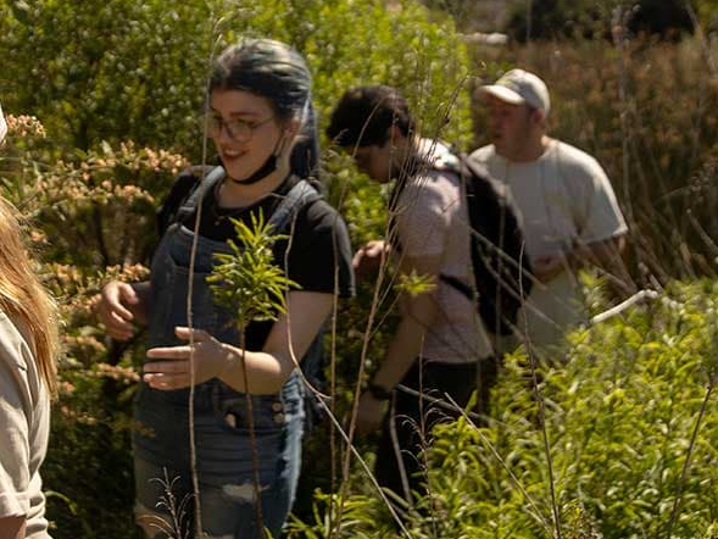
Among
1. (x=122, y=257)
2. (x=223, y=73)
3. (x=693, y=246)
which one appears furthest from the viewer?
(x=693, y=246)

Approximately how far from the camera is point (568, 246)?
4742 mm

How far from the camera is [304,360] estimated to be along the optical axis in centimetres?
316

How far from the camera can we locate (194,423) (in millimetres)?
3088

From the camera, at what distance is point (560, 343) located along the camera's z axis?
462cm

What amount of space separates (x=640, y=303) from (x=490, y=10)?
16.8 m

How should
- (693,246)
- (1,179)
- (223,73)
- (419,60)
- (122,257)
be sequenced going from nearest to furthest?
(419,60), (223,73), (1,179), (122,257), (693,246)

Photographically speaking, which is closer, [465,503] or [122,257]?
[465,503]

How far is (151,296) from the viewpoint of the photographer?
11.0 feet

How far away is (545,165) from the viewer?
4.95 m

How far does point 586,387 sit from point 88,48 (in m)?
1.95

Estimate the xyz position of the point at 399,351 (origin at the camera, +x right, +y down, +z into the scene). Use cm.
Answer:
(12, 24, 407)

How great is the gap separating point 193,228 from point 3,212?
3.48 feet

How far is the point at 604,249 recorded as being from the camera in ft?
16.3

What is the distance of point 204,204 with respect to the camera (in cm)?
321

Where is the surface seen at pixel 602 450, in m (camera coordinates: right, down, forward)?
(0.59, 0.44, 3.39)

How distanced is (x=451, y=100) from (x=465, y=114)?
290 cm

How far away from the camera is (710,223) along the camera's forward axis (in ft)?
32.2

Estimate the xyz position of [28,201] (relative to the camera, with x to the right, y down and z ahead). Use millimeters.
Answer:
(-837, -171, 3489)

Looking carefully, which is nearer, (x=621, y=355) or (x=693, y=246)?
(x=621, y=355)

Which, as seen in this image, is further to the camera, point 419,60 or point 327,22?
point 327,22

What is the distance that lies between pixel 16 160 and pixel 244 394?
4.36ft

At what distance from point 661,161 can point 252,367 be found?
8.17 metres
